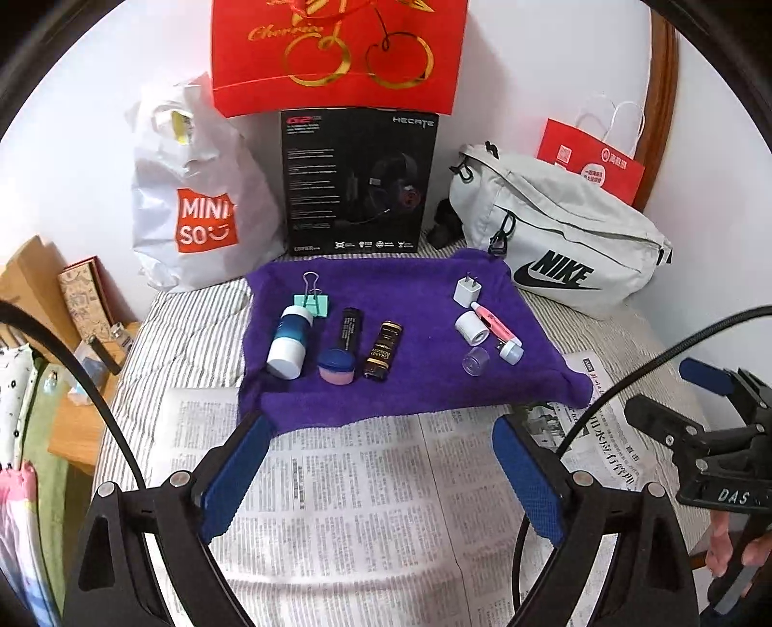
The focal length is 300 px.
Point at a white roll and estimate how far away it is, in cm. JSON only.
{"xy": [472, 328], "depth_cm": 32.4}
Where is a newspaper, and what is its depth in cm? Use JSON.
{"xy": [367, 487], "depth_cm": 22.7}
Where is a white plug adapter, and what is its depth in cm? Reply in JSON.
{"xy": [467, 291], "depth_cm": 36.9}
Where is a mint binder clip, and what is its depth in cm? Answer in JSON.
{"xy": [312, 302], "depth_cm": 34.8}
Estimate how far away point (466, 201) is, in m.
0.417
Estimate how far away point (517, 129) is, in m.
0.400
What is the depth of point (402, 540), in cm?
19.4
